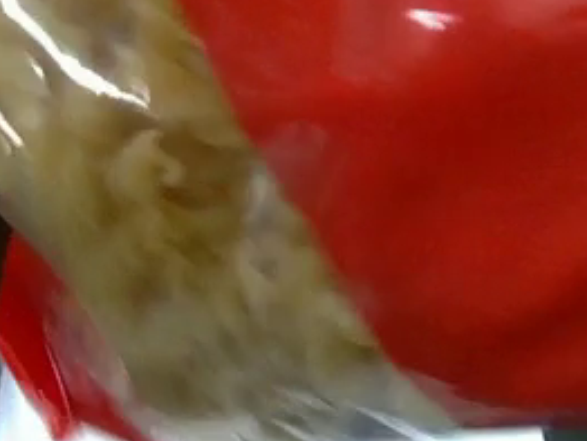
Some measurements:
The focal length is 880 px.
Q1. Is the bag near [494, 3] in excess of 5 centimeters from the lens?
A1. Yes.

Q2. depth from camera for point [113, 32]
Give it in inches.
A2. About 3.6 inches.

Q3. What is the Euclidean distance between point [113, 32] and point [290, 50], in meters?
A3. About 0.023 meters.

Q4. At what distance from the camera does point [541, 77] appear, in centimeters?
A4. About 6.8 centimeters.

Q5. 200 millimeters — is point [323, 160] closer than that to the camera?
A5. Yes.

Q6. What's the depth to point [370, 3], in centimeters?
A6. About 7.5 centimeters.

